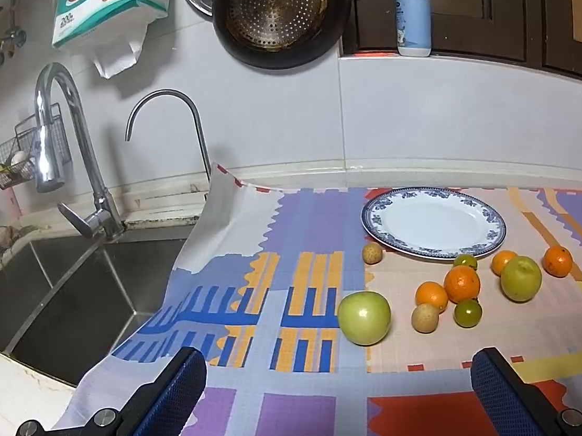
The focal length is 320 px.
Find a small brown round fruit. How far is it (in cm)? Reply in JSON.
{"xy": [372, 253], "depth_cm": 39.1}
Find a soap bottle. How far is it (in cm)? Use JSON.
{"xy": [413, 2], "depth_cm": 39.2}
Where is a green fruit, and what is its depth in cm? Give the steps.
Location: (363, 314)
Opposite edges: (364, 291), (364, 345)
Size in the image = 345 - 291 = 54 px
Physical size ≈ 4.9 cm
Distance = focal length * physical size / size in the image = 320 * 4.9 / 54 = 29.0 cm
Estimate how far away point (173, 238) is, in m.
0.532
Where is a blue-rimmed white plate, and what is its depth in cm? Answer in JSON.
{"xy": [427, 222], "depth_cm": 47.3}
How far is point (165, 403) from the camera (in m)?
0.073
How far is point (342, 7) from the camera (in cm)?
39.1
